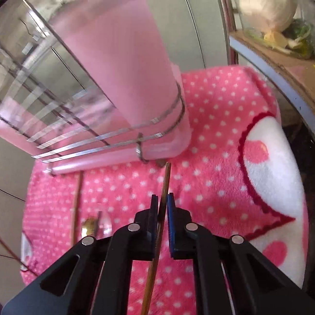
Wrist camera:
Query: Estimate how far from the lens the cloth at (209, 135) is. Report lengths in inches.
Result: It's roughly 6.6 in from the lens.
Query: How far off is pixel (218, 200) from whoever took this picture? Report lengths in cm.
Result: 13.2 cm from the camera.
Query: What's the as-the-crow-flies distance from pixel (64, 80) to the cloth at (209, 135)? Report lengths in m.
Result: Approximately 1.027 m.
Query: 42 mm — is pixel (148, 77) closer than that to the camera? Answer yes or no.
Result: no
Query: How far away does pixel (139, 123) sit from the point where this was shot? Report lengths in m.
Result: It's 0.130 m away.
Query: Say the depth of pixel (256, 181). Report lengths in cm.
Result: Somewhere near 12.4 cm.
